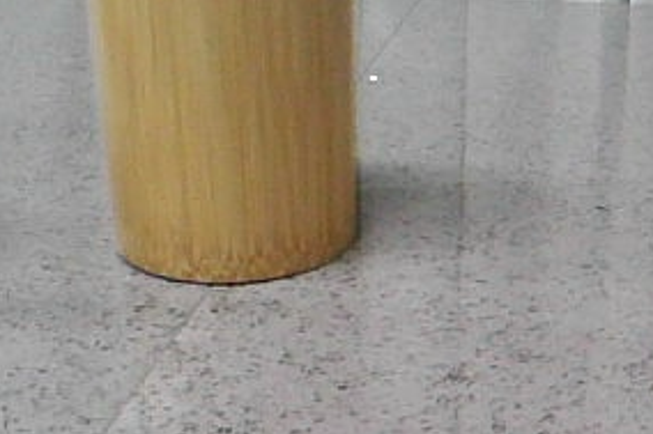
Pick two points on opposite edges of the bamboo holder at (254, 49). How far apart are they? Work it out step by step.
Real size ≈ 7.7 cm
Opposite edges: (96, 58), (353, 45)
Size in the image = √((353 - 96)² + (58 - 45)²) = 257 px
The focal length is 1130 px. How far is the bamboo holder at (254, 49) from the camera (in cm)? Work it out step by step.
Distance = focal length × real size / size in the image = 1130 × 7.7 / 257 = 33.9 cm
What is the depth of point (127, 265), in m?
0.371
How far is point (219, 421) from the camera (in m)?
0.290
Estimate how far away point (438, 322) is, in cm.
34.1
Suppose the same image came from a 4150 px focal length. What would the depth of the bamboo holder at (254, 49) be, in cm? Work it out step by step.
Distance = focal length × real size / size in the image = 4150 × 7.7 / 257 = 124.3 cm
